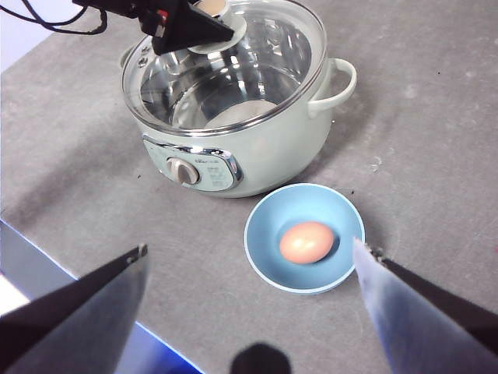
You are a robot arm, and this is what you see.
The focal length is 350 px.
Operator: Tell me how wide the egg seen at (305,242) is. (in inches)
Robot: Something like 2.2 inches.
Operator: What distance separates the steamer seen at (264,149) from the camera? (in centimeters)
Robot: About 36.5 centimeters from the camera.
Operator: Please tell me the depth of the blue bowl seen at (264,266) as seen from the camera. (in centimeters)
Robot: The camera is 36.3 centimeters from the blue bowl seen at (264,266).
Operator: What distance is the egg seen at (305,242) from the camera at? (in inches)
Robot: I'd estimate 14.4 inches.
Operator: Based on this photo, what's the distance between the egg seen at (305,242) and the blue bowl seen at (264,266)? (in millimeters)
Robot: The distance is about 49 millimeters.
